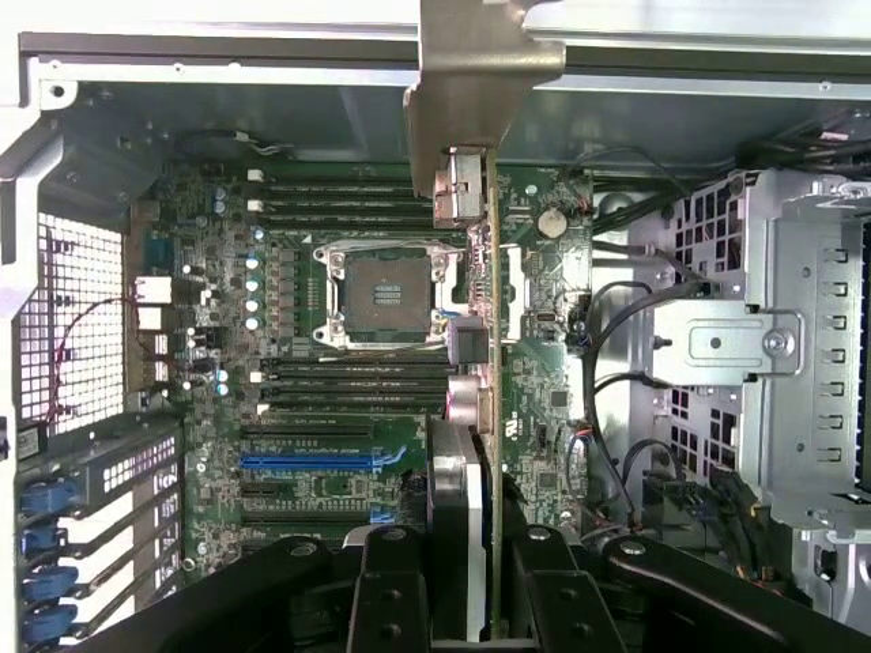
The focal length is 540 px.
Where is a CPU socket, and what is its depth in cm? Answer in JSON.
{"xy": [388, 286], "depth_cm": 36.9}
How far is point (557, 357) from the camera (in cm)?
37.6
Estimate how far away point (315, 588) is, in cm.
9.5
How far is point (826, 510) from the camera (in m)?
0.290
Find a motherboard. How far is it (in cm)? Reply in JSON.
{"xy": [304, 285], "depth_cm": 36.9}
